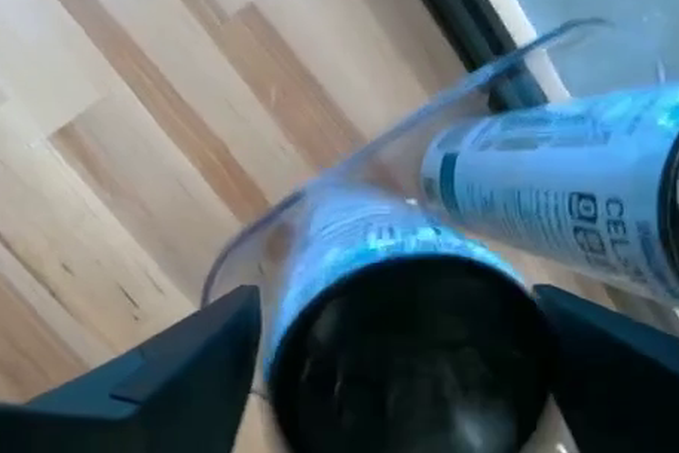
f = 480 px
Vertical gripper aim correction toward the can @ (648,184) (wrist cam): Up.
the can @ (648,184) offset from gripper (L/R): Right: 52 millimeters.
